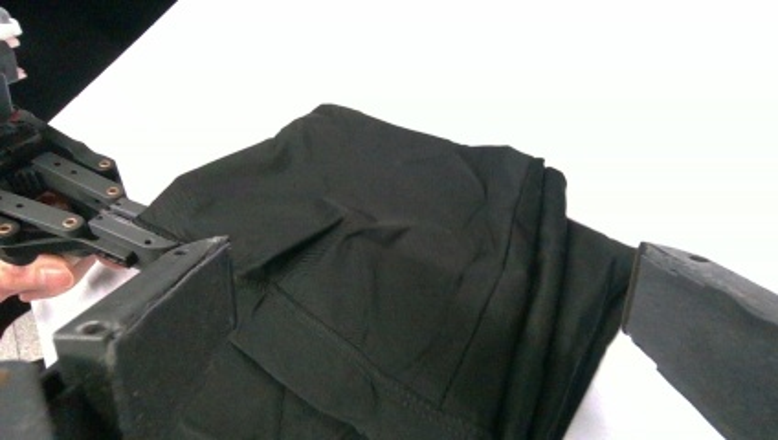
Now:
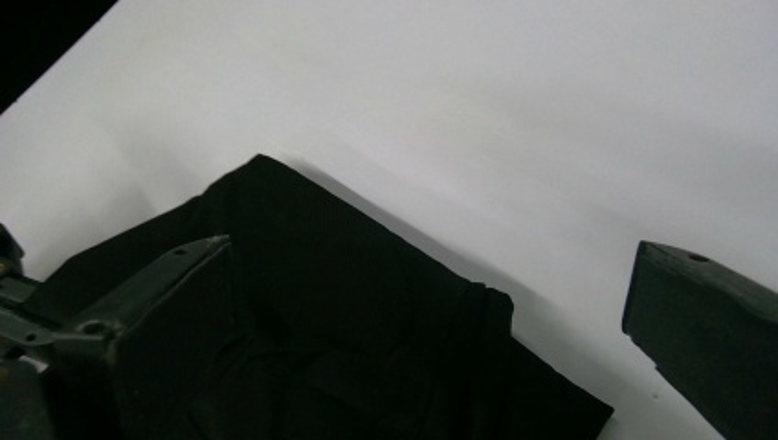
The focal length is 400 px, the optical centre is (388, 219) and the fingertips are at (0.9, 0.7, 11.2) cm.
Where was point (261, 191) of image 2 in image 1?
[330, 130]
